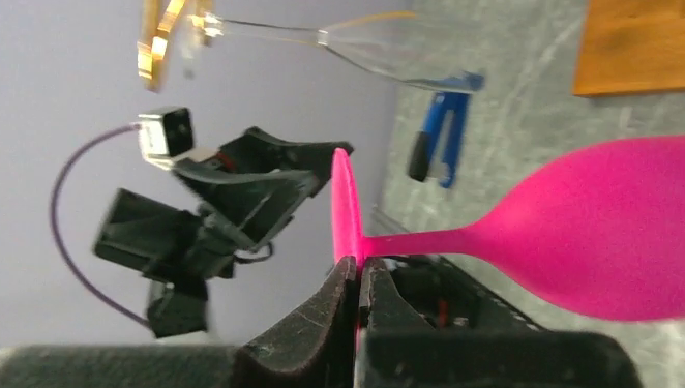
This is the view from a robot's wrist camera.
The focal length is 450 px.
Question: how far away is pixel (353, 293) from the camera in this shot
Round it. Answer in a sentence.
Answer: It's about 11 cm away.

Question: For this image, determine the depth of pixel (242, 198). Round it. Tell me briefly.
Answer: 38 cm or so.

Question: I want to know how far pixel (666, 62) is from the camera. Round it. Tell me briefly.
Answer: Depth: 30 cm.

